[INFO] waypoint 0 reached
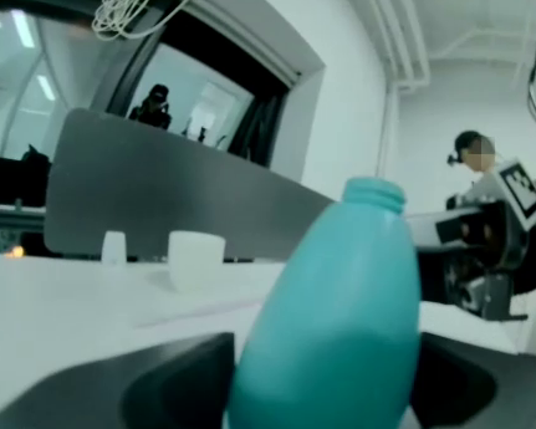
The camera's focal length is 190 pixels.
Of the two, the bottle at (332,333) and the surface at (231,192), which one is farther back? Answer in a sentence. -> The surface at (231,192) sits farther back.
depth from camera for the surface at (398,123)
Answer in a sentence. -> I'd say 178.5 cm.
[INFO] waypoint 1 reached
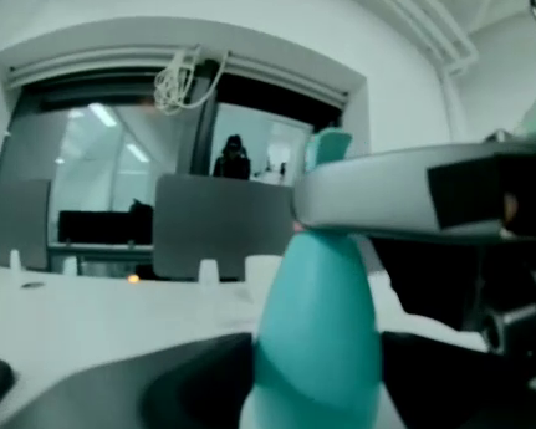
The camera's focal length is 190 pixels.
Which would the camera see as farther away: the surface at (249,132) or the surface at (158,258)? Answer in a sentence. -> The surface at (249,132) is deeper.
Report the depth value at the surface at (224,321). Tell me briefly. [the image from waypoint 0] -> Roughly 20.2 cm from the viewpoint.
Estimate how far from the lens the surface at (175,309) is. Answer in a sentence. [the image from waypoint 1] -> I'd say 27.9 cm.
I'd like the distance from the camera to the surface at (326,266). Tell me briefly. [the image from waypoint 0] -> 5.6 cm, roughly.
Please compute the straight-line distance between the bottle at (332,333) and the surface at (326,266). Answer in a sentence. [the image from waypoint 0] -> I'd say 2.1 cm.
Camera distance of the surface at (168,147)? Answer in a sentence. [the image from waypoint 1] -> The surface at (168,147) sits about 104.2 cm away.
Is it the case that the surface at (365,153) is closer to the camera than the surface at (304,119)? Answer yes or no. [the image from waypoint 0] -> No.
